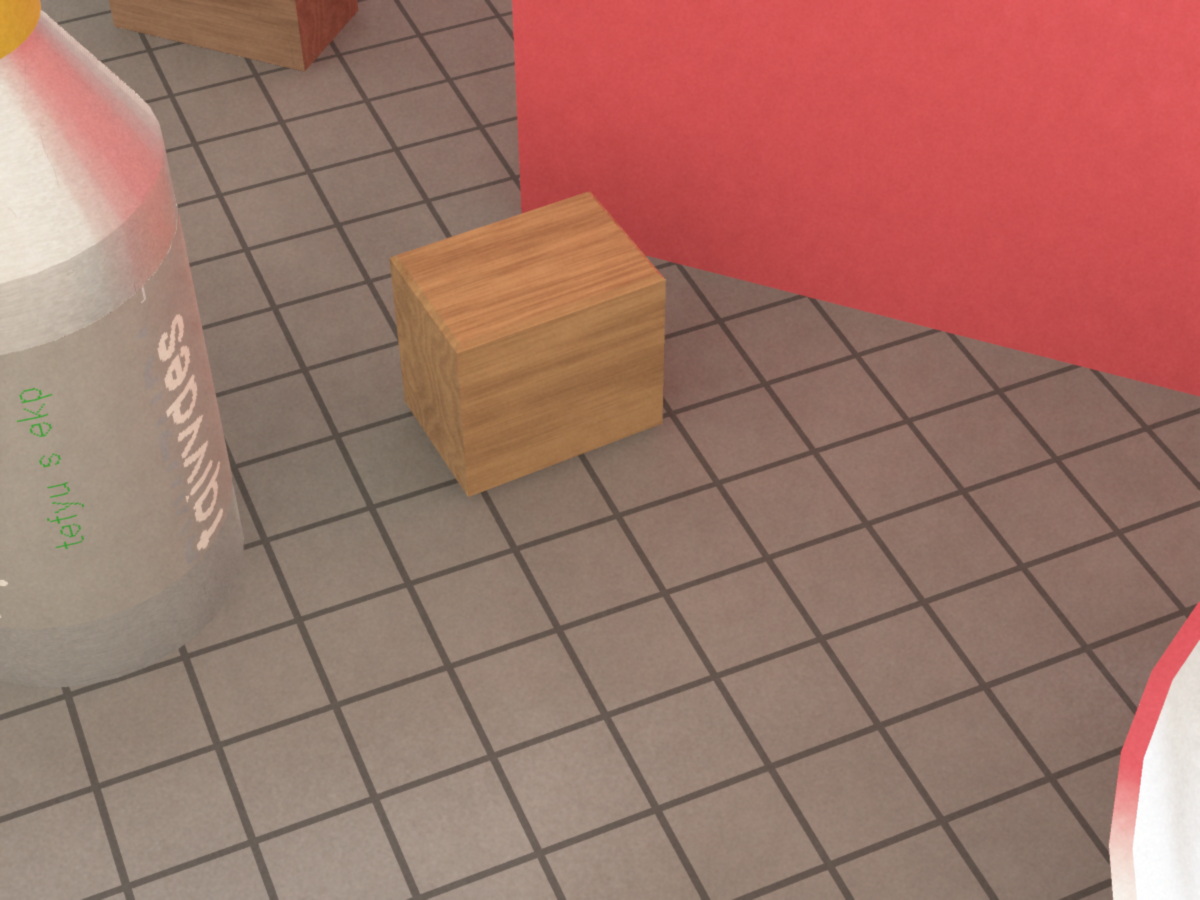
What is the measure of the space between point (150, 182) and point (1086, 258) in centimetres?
17.0

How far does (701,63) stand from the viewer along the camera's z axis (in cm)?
35.4

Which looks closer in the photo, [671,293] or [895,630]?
[895,630]

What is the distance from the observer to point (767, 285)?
0.38 m

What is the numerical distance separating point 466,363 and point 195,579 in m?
0.06

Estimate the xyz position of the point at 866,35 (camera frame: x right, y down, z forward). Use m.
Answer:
(0.046, -0.072, 0.336)

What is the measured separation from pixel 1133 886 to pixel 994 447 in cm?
12.2

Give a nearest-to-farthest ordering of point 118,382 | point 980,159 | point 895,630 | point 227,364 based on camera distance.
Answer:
point 118,382, point 895,630, point 980,159, point 227,364

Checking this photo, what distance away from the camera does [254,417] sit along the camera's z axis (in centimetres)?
35.9

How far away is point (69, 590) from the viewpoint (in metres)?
0.30

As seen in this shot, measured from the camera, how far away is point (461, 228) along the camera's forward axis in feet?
1.30

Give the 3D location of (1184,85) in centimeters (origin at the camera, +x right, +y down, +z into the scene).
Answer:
(9.6, -6.0, 31.9)

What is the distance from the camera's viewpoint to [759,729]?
308mm

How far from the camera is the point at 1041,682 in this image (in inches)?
12.39

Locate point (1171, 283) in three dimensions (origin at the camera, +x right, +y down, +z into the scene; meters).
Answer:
(0.102, -0.030, 0.347)

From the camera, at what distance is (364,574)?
332 mm

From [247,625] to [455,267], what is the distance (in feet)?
0.23

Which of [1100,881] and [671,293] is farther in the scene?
[671,293]

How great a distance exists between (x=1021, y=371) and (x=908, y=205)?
3.9 centimetres

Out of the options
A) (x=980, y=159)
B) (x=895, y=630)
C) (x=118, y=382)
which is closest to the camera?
(x=118, y=382)

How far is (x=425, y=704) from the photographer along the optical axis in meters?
0.31

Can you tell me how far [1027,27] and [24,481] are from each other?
0.18 metres
